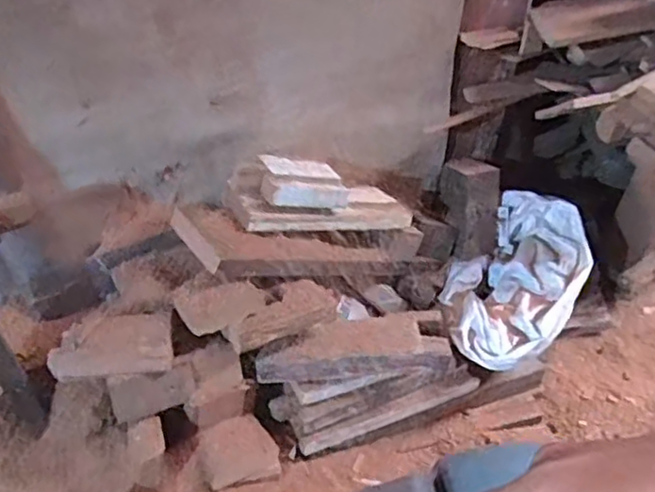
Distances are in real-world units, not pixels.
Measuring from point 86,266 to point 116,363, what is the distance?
0.763ft

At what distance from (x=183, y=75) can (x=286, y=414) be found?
638 mm

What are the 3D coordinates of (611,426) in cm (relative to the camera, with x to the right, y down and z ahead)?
(61.9, 39.4, 139.5)

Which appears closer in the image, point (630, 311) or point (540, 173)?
point (630, 311)

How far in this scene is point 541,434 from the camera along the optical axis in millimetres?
1402

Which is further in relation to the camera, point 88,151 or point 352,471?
point 352,471

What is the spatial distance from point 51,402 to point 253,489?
0.390 meters

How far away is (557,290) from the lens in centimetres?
132.6

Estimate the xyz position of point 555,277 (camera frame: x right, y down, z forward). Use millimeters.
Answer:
(471, 65, 1325)

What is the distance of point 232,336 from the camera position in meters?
1.105

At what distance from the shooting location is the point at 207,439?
1164mm

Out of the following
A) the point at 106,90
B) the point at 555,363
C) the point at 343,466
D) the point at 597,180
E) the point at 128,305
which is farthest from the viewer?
the point at 597,180

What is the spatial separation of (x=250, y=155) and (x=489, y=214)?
55.9cm

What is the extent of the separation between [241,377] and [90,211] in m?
0.396

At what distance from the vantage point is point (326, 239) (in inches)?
49.11

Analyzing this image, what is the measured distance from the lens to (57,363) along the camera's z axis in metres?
1.009

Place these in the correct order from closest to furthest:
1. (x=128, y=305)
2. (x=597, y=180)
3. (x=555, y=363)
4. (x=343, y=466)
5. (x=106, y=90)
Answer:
(x=106, y=90), (x=128, y=305), (x=343, y=466), (x=555, y=363), (x=597, y=180)

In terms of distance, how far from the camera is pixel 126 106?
3.472 feet

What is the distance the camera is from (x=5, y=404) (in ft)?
3.718

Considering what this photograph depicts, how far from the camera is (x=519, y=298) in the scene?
1.351m

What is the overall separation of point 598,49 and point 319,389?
0.930m

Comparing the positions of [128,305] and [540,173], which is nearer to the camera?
[128,305]

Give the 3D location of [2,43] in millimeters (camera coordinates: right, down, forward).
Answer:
(-448, -279, 898)
